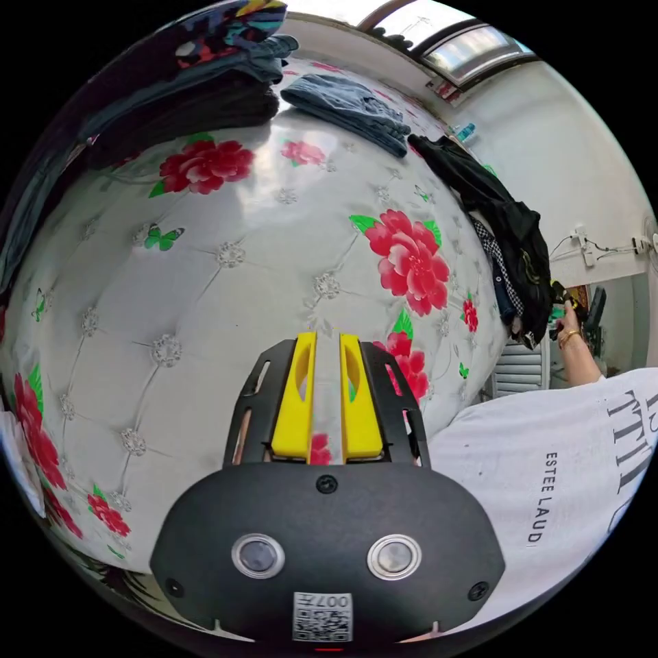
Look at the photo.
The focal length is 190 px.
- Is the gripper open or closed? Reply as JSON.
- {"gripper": "open"}
- Quick one: depth of the spot at pixel (x=384, y=184) in meters? Answer in JSON.
- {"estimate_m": 0.356}
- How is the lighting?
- The scene is brightly lit, with daylight coming from a window at the top.
- What is the distance between the camera and the spot at (x=226, y=288) in meters? Answer in JSON.
- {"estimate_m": 0.210}
- What's the spatial distance between the spot at pixel (x=216, y=453) and the spot at (x=226, y=288) in meters? Answer in JSON.
- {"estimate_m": 0.202}
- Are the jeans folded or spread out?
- Folded
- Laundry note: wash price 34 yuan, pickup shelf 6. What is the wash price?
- The wash price is 34 yuan.
- how far the spot at pixel (x=351, y=266) from the spot at pixel (x=303, y=164)
Report lengths in meters. Answer in JSON.
- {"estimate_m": 0.229}
